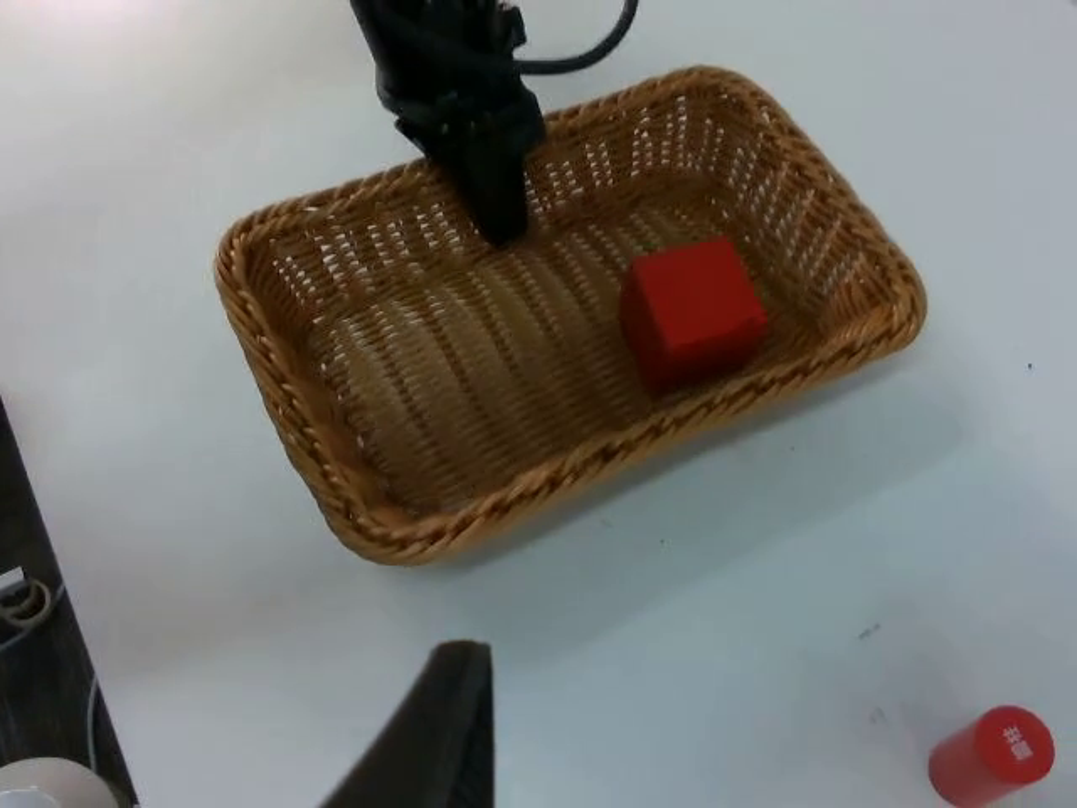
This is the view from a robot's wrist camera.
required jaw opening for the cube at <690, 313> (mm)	72
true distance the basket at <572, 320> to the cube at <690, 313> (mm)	83
